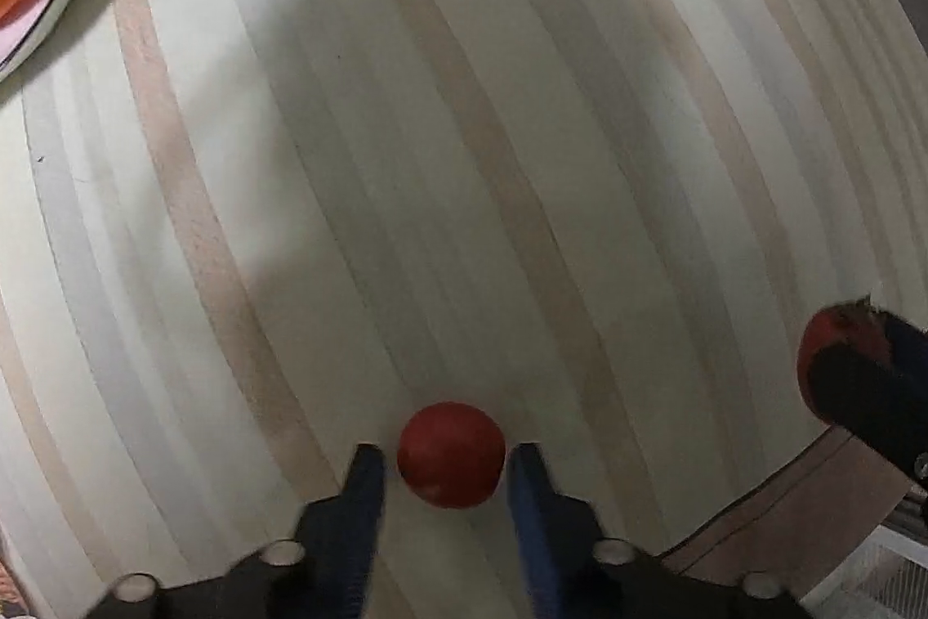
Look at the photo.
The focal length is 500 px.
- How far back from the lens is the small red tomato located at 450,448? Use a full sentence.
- Seen from the camera, the small red tomato located at 450,448 lies at a depth of 0.114 meters.
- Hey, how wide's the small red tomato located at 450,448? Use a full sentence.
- The small red tomato located at 450,448 is roughly 0.025 meters across.
